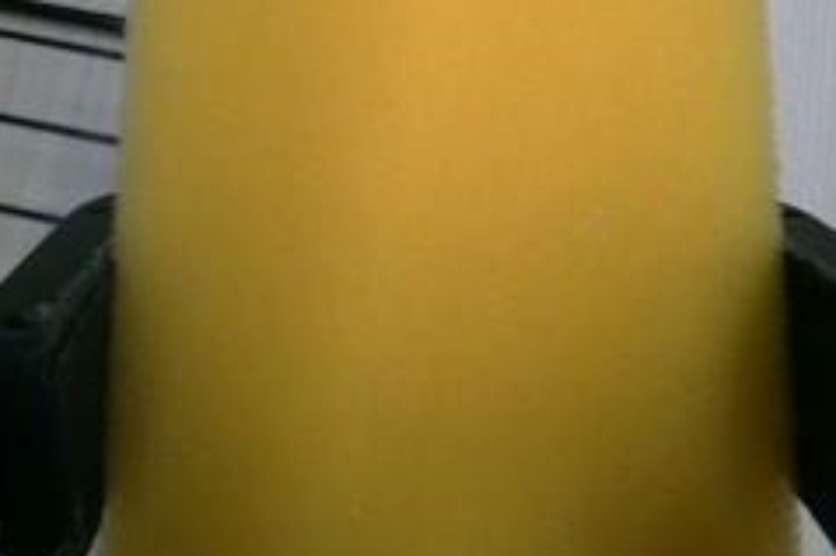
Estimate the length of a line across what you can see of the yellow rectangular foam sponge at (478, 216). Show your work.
Actual span: about 6.7 cm
Edges: (120, 216), (774, 216)
Span in the image = 774 - 120 = 654 px
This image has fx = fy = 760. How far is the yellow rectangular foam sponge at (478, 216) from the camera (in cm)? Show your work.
Depth = focal length * actual span / span in the image = 760 * 6.7 / 654 = 7.8 cm
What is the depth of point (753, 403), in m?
0.08
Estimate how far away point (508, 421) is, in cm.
7.3
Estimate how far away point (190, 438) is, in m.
0.07
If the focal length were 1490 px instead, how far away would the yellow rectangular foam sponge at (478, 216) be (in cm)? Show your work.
Depth = focal length * actual span / span in the image = 1490 * 6.7 / 654 = 15.3 cm
